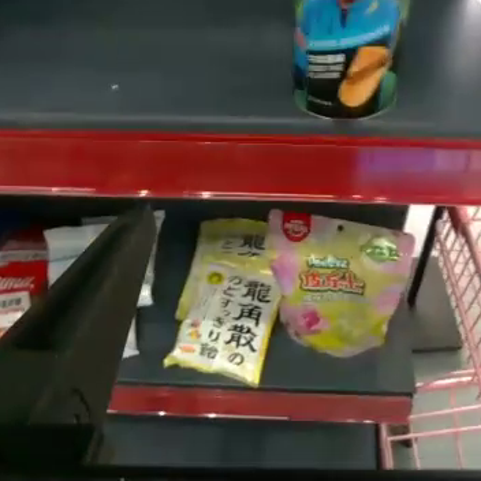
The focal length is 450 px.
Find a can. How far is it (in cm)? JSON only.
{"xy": [351, 21], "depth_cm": 23.4}
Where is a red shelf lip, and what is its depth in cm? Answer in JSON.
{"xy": [123, 164], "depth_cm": 30.3}
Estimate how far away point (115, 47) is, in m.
0.348
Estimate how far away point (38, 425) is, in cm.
6.2
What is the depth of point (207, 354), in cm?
60.4
